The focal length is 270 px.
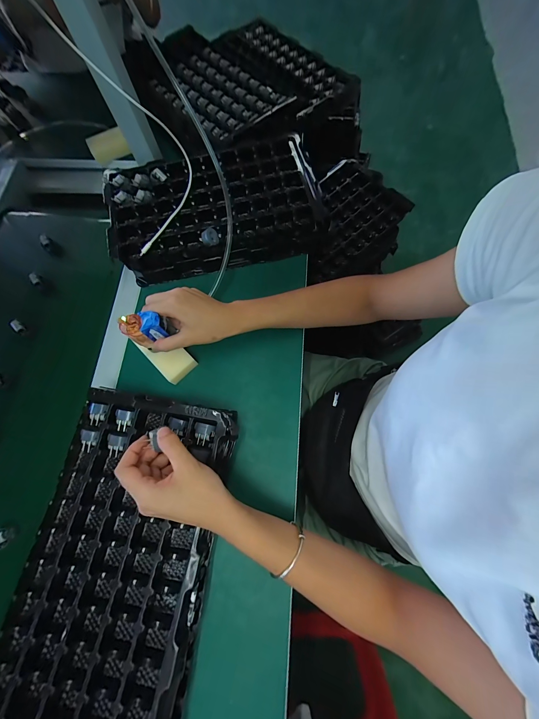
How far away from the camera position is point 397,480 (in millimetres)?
279

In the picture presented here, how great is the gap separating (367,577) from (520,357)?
28.3 cm

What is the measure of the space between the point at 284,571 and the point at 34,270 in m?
0.621

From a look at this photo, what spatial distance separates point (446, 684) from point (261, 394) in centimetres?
34.0

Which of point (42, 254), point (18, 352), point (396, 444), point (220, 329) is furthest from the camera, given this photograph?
point (42, 254)

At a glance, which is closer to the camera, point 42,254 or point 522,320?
point 522,320

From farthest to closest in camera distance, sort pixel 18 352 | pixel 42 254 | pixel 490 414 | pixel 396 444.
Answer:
1. pixel 42 254
2. pixel 18 352
3. pixel 396 444
4. pixel 490 414

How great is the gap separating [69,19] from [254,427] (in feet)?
1.909

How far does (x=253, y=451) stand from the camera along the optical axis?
15.67 inches

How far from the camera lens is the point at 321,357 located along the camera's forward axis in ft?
2.064

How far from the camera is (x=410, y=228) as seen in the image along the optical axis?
52.43 inches

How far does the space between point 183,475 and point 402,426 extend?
0.764 feet

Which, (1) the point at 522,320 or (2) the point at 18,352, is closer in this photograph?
(1) the point at 522,320

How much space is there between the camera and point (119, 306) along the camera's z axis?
1.578 ft

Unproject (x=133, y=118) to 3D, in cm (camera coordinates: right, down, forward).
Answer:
(-22.3, -39.6, 44.5)

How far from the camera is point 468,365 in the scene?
0.720 ft

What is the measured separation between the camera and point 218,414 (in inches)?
14.20

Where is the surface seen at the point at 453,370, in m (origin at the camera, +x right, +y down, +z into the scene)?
(0.158, 0.009, 0.232)

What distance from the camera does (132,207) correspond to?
46.2 centimetres

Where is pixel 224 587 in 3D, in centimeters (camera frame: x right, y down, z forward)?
(-5.9, 30.1, 35.8)

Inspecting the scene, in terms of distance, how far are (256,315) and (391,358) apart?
93.8 cm

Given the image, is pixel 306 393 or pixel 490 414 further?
pixel 306 393

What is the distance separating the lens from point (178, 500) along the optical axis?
0.896ft
